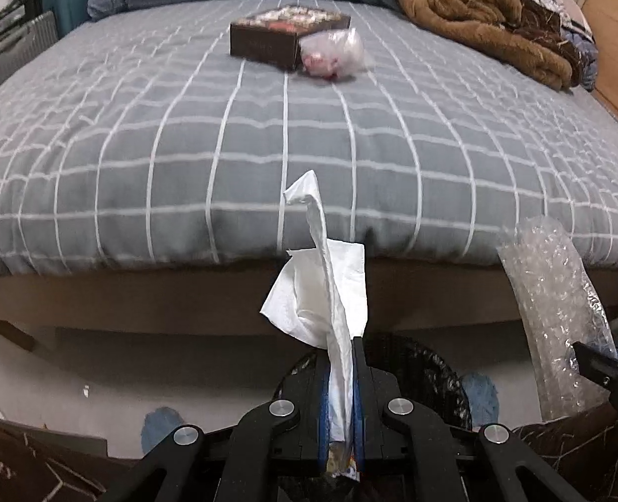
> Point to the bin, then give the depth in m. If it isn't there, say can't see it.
(446, 389), 0.367 metres
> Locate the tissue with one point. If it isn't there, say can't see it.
(326, 289)
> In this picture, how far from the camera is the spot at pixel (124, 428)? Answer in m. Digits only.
0.499
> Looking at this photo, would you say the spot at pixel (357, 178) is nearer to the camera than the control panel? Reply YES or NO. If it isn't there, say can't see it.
can't see it
